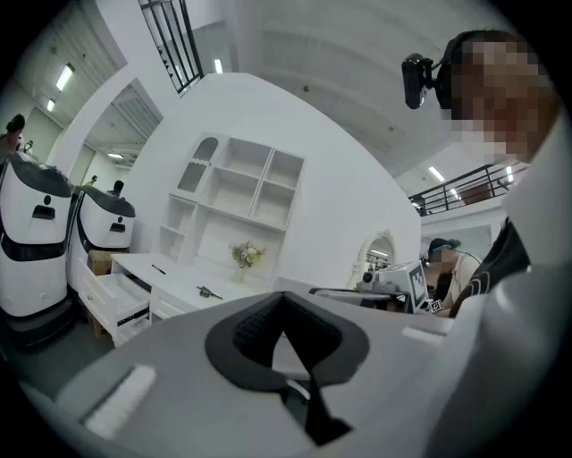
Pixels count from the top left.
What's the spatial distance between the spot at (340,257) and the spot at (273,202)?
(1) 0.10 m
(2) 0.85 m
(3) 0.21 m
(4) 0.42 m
2
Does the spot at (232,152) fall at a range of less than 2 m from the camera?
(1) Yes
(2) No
1
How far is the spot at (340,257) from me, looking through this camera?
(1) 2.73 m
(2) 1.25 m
2
